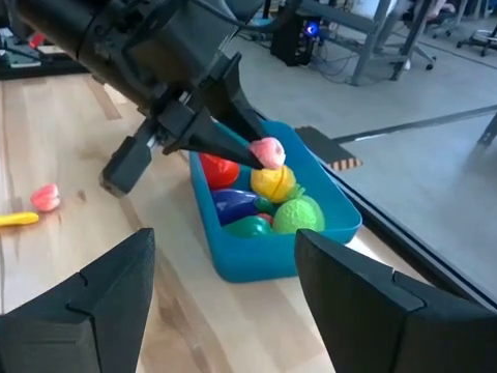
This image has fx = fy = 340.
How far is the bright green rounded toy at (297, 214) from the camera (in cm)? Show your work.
True size ≈ 4.4 cm
Endpoints: (275, 216), (322, 213)
Size in the image = √((322 - 275)² + (216 - 213)²) = 47 px
Depth = focal length × true size / size in the image = 340 × 4.4 / 47 = 31.8 cm
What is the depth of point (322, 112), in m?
2.546
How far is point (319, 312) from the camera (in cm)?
9.2
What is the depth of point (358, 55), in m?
3.060
